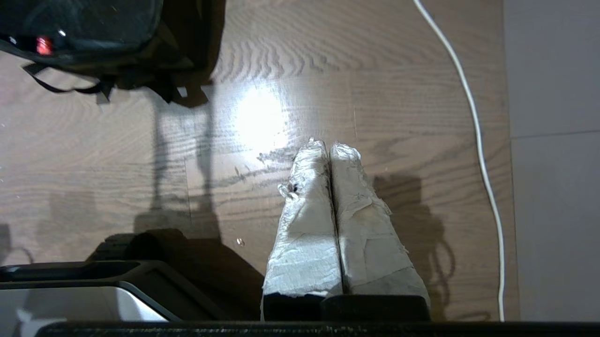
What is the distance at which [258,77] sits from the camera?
552 millimetres

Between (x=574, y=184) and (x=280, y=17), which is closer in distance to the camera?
(x=574, y=184)

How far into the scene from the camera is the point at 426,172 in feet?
1.799

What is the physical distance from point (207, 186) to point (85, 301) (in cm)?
27.6

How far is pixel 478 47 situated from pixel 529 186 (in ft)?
0.829

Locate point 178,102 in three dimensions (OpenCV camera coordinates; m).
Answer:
(-0.233, -0.127, 0.562)

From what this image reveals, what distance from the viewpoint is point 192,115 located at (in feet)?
1.846

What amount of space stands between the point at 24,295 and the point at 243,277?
1.066ft

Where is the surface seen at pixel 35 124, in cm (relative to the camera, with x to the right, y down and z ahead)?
(-52.2, -9.1, 58.1)

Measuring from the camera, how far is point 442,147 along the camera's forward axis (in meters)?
0.543

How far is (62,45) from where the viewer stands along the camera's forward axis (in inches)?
16.44

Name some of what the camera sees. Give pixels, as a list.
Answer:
- white cable [477,130]

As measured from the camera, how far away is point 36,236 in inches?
23.51

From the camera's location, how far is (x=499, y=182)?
54.3cm

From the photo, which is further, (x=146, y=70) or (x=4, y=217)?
(x=4, y=217)

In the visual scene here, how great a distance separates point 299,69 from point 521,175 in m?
0.428

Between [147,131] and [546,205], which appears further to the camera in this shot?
[147,131]

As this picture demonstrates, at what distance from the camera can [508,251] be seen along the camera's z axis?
55.6cm
